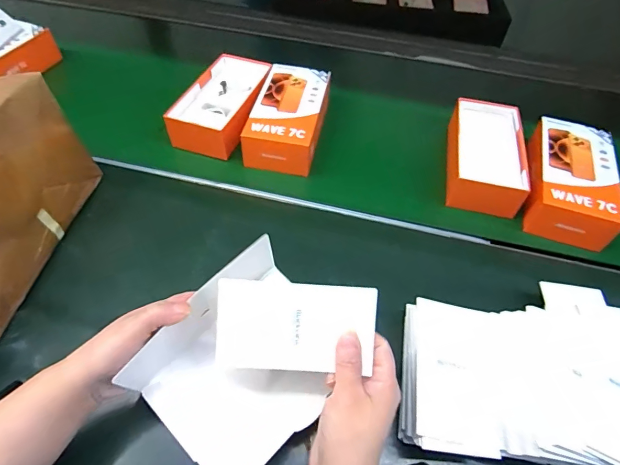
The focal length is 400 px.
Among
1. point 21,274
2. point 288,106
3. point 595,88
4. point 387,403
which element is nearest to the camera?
point 387,403

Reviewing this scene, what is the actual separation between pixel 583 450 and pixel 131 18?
0.99 metres

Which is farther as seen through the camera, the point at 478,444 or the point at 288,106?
the point at 288,106

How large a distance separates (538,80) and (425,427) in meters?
0.67

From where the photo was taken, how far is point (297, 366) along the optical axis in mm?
309

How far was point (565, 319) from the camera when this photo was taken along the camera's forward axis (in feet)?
1.20

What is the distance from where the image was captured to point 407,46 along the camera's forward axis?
2.570 feet

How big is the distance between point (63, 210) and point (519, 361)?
20.04 inches

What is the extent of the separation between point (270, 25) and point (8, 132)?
1.912 ft

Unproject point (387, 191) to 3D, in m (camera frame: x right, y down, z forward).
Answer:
(0.124, -0.065, 0.640)

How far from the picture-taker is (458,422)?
1.081 feet

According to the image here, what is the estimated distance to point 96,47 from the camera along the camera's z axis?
774 mm

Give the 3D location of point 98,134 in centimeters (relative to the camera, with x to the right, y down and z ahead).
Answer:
(-37.2, -17.2, 71.0)

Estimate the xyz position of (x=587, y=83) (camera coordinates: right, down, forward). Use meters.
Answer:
(0.517, -0.278, 0.739)

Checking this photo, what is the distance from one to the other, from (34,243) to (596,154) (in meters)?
0.69

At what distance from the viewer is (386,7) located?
0.84 m

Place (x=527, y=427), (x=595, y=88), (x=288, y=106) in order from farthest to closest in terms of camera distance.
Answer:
(x=595, y=88) > (x=288, y=106) > (x=527, y=427)

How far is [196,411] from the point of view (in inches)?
14.00

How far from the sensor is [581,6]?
1.05 m

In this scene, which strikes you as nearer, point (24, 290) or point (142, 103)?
point (24, 290)

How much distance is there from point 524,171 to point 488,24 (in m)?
0.46

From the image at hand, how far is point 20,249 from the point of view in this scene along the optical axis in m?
0.42

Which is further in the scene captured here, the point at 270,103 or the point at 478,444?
the point at 270,103
